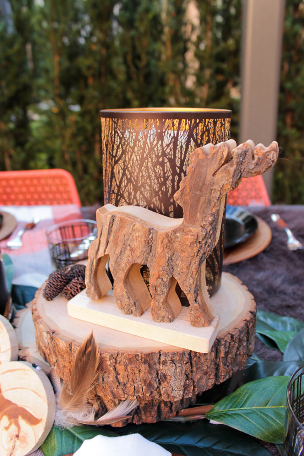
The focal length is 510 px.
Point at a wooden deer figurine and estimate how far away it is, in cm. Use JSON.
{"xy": [172, 236], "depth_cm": 58.1}
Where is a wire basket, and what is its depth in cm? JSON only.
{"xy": [70, 241], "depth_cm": 87.5}
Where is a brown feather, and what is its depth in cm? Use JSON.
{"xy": [80, 376], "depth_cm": 59.3}
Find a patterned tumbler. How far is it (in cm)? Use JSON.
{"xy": [158, 160], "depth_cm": 61.3}
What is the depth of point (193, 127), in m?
0.601
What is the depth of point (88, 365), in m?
0.589
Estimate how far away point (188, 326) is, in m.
0.609
